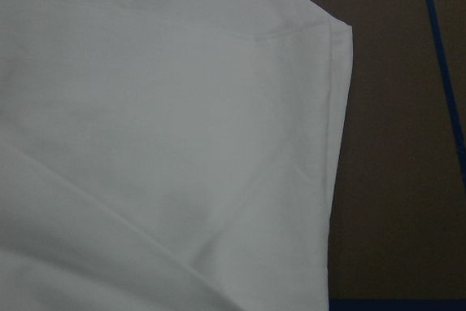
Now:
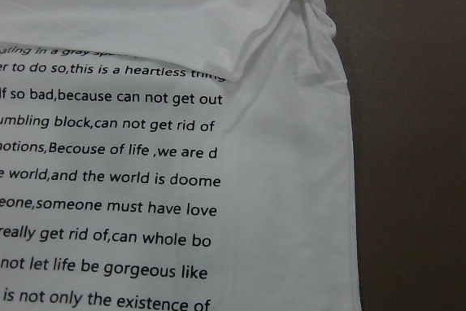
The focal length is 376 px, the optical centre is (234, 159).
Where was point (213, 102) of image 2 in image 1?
out of view
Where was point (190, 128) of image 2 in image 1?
out of view
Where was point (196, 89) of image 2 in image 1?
out of view
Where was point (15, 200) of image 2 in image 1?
out of view
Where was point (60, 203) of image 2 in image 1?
out of view
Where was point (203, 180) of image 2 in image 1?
out of view
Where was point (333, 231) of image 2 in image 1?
out of view
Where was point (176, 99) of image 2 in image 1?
out of view
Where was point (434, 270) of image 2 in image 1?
out of view
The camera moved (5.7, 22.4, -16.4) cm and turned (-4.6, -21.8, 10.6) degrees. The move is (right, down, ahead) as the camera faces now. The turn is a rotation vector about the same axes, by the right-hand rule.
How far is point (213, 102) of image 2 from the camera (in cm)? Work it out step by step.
In image 1: out of view, so can't triangulate
Estimated depth ≈ 30.6 cm
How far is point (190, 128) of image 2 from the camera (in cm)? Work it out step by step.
In image 1: out of view, so can't triangulate
Estimated depth ≈ 30.1 cm
